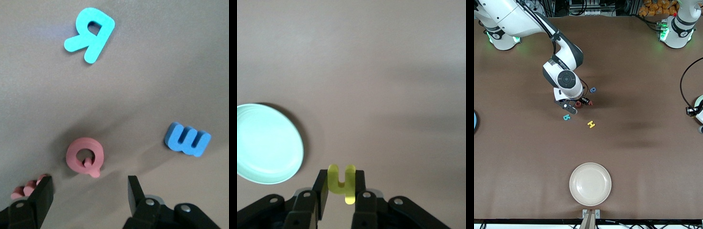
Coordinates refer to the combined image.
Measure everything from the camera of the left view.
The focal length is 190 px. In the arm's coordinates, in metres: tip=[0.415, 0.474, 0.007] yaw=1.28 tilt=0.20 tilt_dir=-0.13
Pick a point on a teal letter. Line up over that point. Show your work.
Teal letter: pixel (90, 33)
Where the gripper would land: (90, 175)
Error right in the image ≈ 0.004 m
Error up in the image ≈ 0.122 m
Image right, in the arm's axes = (cos(yaw), sin(yaw)) = (cos(1.28), sin(1.28)) = (0.287, 0.958)
Image up, in the arm's axes = (-sin(yaw), cos(yaw)) = (-0.958, 0.287)
Move = error right * image right + error up * image up = 0.004 * (0.287, 0.958) + 0.122 * (-0.958, 0.287) = (-0.116, 0.039) m
Goal = tip + move = (0.415, 0.474) + (-0.116, 0.039) = (0.299, 0.513) m
Length of the move = sqrt((-0.116)^2 + 0.039^2) = 0.122 m
Lined up to begin with (within 0.02 m)? 0.122 >= 0.02, so no
